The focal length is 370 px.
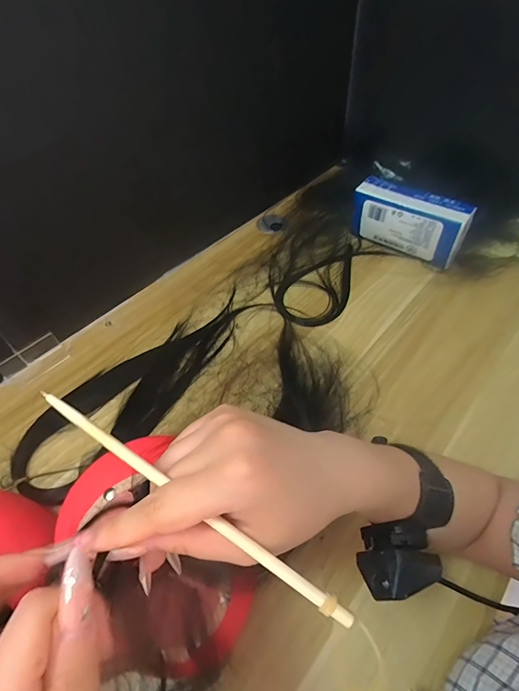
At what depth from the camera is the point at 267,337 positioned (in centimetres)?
53.4

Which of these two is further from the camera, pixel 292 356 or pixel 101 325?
pixel 101 325

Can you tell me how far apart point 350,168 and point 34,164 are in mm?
746

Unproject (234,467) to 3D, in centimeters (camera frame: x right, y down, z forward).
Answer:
(-1.1, 5.3, 16.4)

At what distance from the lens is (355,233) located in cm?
67.2

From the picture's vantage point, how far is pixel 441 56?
0.453 meters

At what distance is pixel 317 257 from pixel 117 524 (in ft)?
1.862

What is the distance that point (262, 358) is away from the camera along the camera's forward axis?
510mm

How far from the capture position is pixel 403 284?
1.924 feet

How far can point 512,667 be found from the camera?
0.235 metres

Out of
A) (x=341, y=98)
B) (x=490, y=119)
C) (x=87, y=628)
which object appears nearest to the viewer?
(x=87, y=628)

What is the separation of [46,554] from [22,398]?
37.4 centimetres

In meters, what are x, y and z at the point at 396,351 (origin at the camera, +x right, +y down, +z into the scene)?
(0.190, 0.009, 0.516)

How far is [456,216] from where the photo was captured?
53.6 centimetres

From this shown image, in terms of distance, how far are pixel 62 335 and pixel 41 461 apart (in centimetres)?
54.6

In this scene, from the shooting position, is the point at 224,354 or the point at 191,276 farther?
the point at 191,276

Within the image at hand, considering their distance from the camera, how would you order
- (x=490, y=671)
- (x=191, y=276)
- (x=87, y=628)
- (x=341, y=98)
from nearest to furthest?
(x=87, y=628) → (x=490, y=671) → (x=191, y=276) → (x=341, y=98)

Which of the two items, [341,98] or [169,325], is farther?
[341,98]

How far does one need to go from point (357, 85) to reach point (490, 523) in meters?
0.767

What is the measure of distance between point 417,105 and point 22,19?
0.863 meters

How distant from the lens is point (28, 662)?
0.452 feet

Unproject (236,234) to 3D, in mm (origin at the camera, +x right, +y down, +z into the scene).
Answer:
(-44, -211, 706)

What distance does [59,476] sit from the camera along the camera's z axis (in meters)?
0.426
